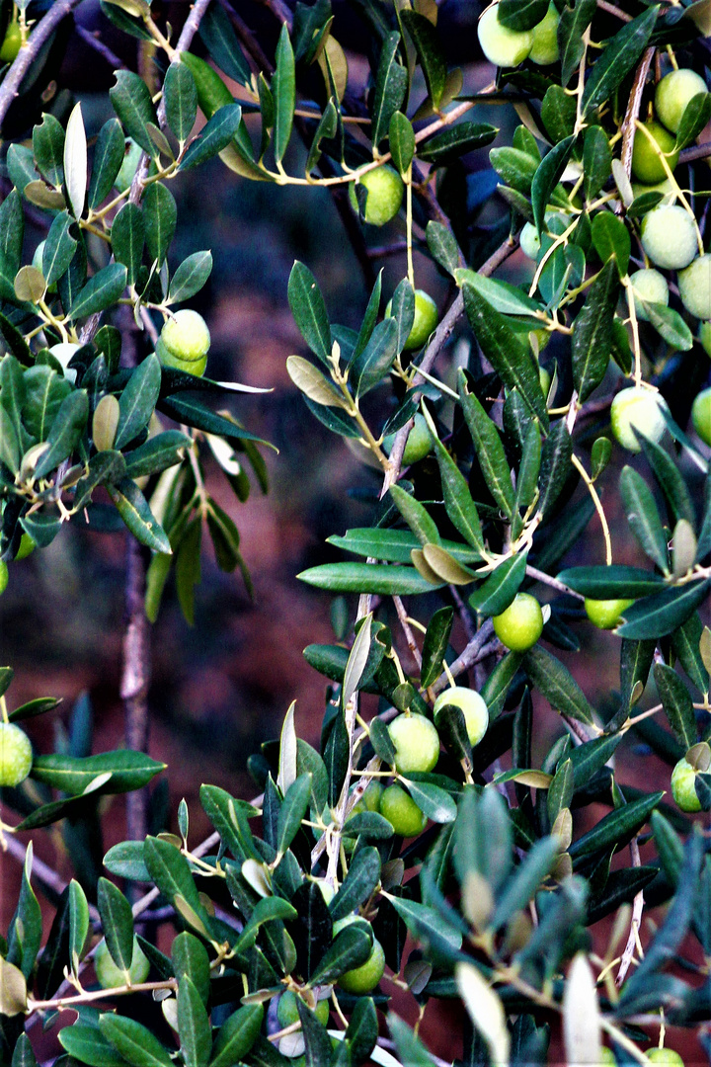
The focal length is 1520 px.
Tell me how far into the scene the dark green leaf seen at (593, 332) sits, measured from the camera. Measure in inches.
Roughly 18.1 inches.
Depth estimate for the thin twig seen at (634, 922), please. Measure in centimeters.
Roughly 47.9 centimeters.
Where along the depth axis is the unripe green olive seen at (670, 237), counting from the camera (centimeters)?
Roughly 47.3 centimeters.
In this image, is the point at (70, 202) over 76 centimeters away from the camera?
No.
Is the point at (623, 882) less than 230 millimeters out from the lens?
No.
